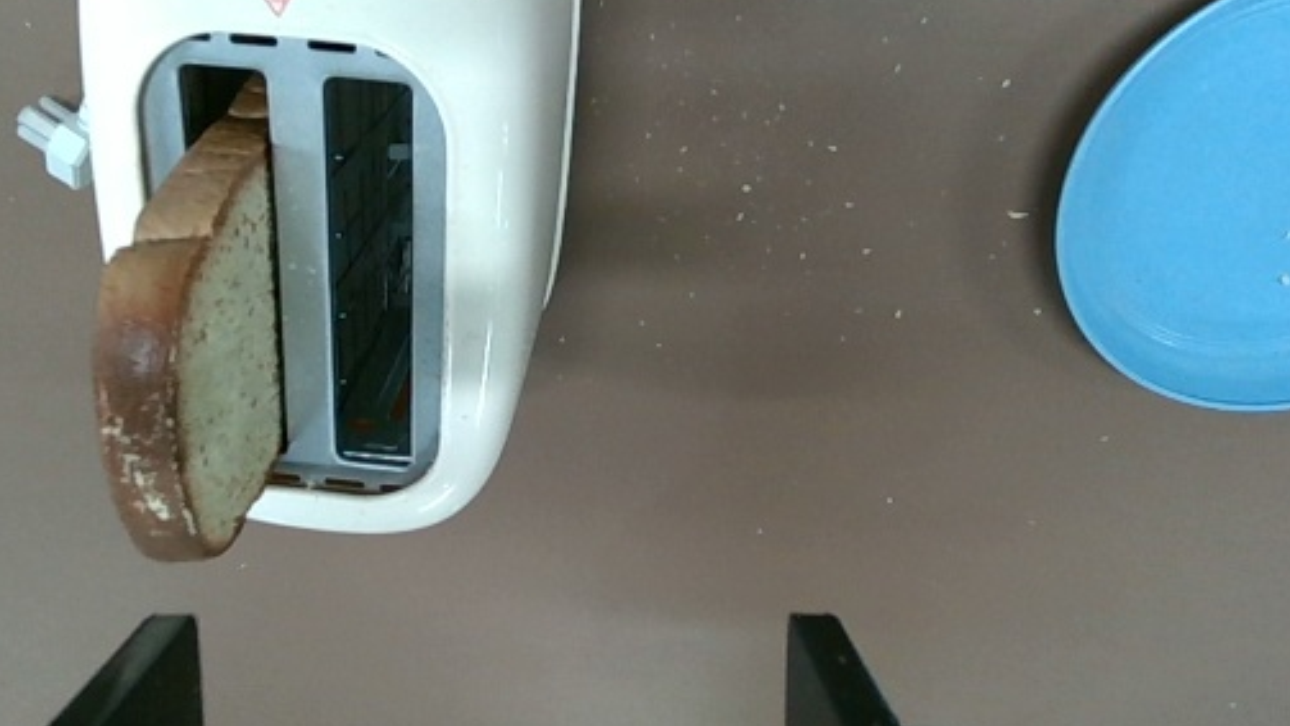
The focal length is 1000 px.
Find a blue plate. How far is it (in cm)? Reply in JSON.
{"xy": [1214, 209], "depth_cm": 42.1}
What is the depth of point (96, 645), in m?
0.596
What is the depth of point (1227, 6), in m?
0.379
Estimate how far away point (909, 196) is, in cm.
43.6
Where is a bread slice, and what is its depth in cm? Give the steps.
Location: (188, 391)
Endpoints: (177, 166), (195, 558)
Size in pixels = sqrt((195 - 177)**2 + (558 - 166)**2) = 392 px
Real size ~ 10.3 cm
Distance = focal length * real size / size in pixels = 1000 * 10.3 / 392 = 26.3 cm
